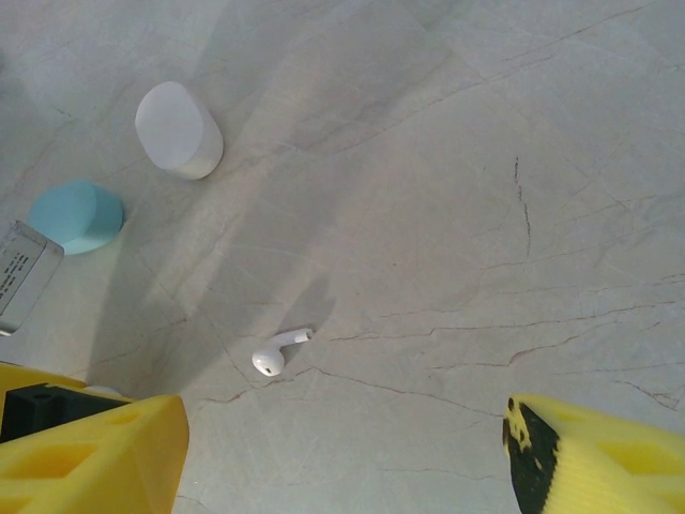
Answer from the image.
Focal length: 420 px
Q: What distance is the pale blue case at <76, 214> from the camera at?
A: 25.0 cm
Q: How far off is the pale blue case at <76, 214> from the white oval case at <179, 131>?
A: 8.3 cm
Q: Give me the depth of the white oval case at <179, 131>.
A: 23.3 cm
Q: How much deeper does point <132, 134> sit in the image than point <358, 81>?
A: 5.2 cm
Q: Is point <387, 255> nearer the camera than point <134, 207>, or is it the reverse?
A: Point <387, 255>
